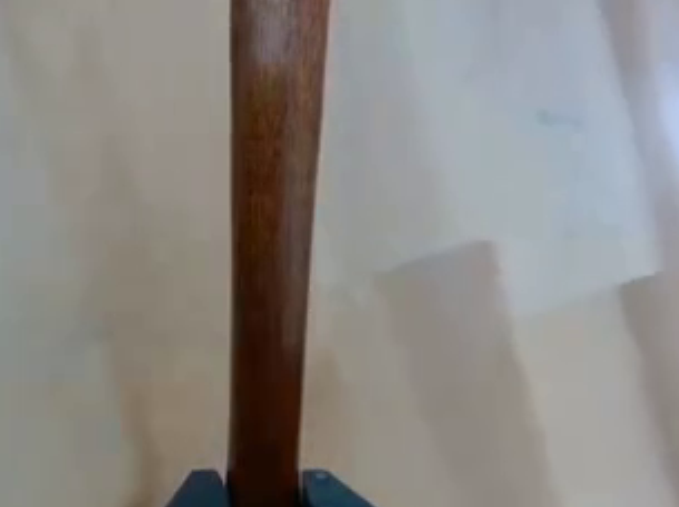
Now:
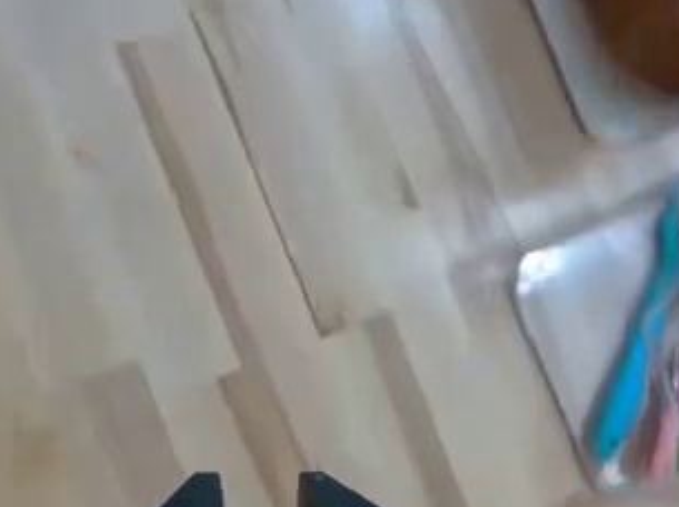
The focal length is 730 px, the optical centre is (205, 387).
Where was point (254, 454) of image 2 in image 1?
[662, 422]
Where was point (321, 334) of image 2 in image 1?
out of view
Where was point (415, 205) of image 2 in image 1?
out of view
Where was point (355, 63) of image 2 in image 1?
out of view
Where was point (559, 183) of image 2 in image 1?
out of view
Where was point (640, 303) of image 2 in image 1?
out of view
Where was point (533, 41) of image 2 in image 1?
out of view
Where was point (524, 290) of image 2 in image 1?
out of view
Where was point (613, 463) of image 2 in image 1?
out of view
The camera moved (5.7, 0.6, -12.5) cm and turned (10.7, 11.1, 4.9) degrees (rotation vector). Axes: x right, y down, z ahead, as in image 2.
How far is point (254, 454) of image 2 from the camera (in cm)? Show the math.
Match in image 1: (662, 422)
Lens distortion: small
With the camera's turn undone = (662, 422) rotated by (-10.7, -11.1, -4.9) degrees = (498, 521)
Shift in x = 498 − 254 = 244 px
Pixels from centre = 498 − 205 = 293 px
Depth = (focal length × move right − pixels from centre × move ahead) / shift = (730 × 5.7 − 293 × (-12.5)) / 244 = (4161 − (-3662.5)) / 244 = 7823.5 / 244 = 32.1 cm
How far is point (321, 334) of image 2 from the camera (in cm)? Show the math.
Match in image 1: out of view, so can't triangulate
Estimated depth ≈ 34.0 cm
